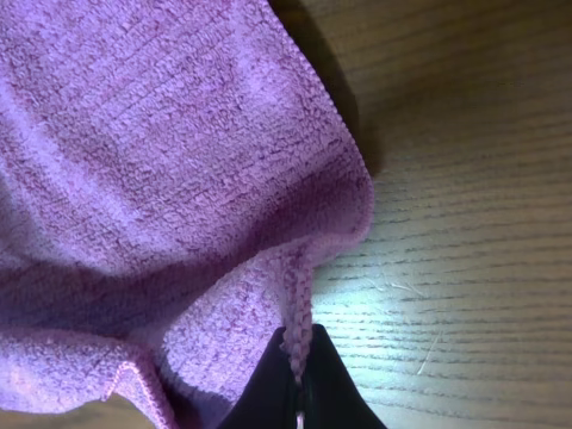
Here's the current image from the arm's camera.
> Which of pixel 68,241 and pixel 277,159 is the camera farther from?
Pixel 68,241.
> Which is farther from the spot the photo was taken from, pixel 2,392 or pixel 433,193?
Pixel 2,392.
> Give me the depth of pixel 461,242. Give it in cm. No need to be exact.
Roughly 14 centimeters.
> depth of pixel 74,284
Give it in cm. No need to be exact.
Roughly 19 centimeters.
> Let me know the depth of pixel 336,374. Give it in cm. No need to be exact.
Roughly 7 centimeters.
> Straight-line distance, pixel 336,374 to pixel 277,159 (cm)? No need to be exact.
Roughly 9 centimeters.
